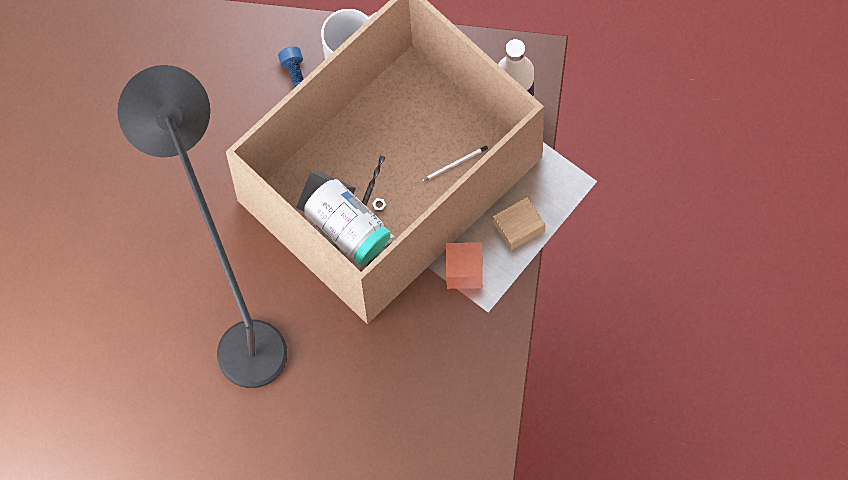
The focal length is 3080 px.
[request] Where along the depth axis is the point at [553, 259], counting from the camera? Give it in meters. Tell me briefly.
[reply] About 5.67 metres from the camera.
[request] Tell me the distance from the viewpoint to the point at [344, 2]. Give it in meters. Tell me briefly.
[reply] Depth: 5.86 metres.
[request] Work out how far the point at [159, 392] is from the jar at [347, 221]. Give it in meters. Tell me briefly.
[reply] Around 0.43 metres, point to point.
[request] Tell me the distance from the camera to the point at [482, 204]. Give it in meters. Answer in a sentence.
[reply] It's roughly 4.93 metres from the lens.
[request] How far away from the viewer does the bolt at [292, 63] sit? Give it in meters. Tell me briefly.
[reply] 5.04 metres from the camera.
